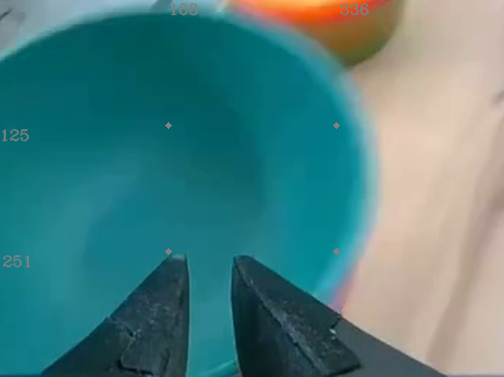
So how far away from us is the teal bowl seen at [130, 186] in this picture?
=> 23.6cm.
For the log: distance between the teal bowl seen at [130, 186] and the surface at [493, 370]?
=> 27.4cm.
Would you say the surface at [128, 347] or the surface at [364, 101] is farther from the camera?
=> The surface at [364, 101].
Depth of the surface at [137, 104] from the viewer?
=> 22.6cm.
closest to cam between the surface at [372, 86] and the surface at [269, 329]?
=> The surface at [269, 329].
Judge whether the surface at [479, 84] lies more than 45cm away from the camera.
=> No.
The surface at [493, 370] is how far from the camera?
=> 35.1cm.
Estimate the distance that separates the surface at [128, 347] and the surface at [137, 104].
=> 17.8cm.
